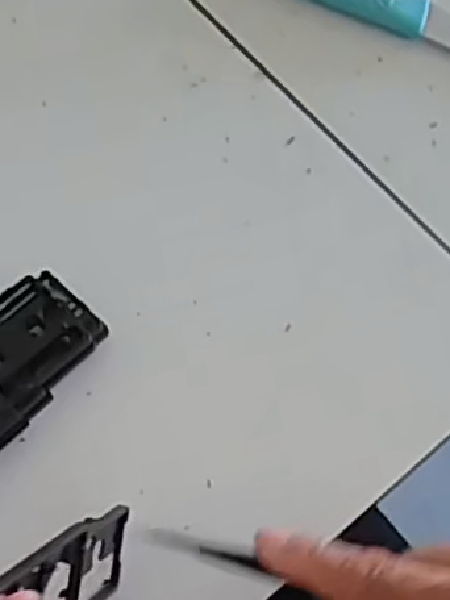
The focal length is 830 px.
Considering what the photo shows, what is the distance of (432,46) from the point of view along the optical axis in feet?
1.357

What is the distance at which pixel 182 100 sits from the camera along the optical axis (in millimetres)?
398

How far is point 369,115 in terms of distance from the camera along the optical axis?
0.398 m

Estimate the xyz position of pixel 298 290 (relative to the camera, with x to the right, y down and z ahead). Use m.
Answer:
(0.031, -0.004, 0.357)

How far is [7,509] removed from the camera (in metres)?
0.317

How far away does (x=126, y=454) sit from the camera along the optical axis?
0.327 meters

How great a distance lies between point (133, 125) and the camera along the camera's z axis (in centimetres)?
39.3

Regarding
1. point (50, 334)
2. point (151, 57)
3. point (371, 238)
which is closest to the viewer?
point (50, 334)

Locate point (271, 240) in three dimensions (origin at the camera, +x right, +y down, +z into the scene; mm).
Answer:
(21, -25, 368)

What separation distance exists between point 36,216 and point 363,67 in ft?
0.559

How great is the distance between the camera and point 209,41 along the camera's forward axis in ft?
1.348

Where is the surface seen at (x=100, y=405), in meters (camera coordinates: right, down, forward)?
(-0.050, 0.043, 0.335)

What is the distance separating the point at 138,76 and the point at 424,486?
0.742m

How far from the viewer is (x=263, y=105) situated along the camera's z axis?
0.397 metres

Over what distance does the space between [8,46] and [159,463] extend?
213 millimetres

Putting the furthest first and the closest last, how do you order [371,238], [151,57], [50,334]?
1. [151,57]
2. [371,238]
3. [50,334]

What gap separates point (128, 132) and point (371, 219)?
0.117 m

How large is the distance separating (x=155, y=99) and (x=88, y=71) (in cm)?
3.4

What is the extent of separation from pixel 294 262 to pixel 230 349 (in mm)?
49

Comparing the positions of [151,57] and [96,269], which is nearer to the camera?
[96,269]

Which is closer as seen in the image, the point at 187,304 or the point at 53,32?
the point at 187,304

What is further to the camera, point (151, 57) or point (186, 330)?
point (151, 57)

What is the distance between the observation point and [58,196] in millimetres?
378
